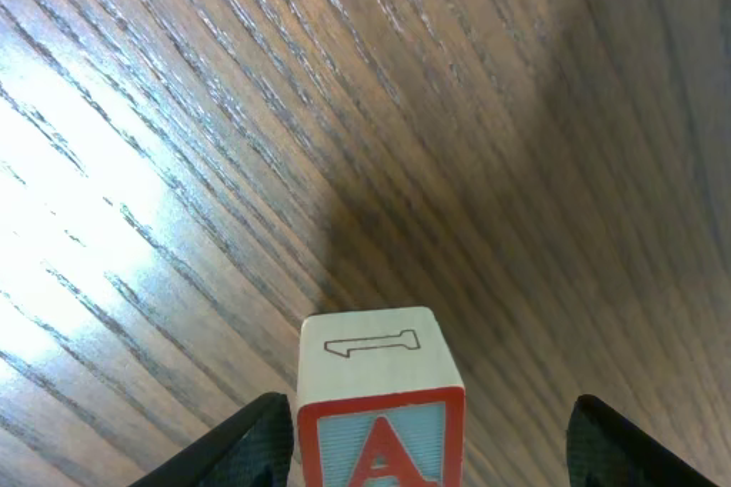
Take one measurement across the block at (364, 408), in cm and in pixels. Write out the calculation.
True size ≈ 3.0 cm
Endpoints: (297, 408), (464, 408)
Size in the image = 464 - 297 = 167 px
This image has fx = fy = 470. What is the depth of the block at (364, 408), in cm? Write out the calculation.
Distance = focal length × true size / size in the image = 470 × 3.0 / 167 = 8.4 cm
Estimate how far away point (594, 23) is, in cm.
9.6
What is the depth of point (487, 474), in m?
0.139
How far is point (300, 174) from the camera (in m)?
0.095
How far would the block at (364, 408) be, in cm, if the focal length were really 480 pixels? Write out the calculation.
Distance = focal length × true size / size in the image = 480 × 3.0 / 167 = 8.6 cm
